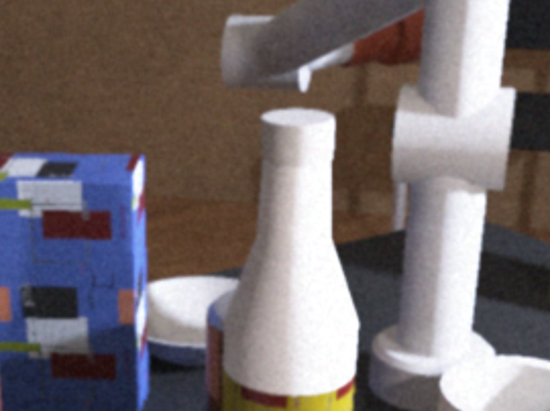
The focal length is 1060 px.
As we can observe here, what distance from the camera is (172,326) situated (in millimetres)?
789

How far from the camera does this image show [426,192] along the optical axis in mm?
655

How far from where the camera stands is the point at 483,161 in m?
0.634

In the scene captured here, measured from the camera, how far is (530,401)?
657mm

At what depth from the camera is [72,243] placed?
0.602 meters

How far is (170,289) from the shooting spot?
0.806 metres
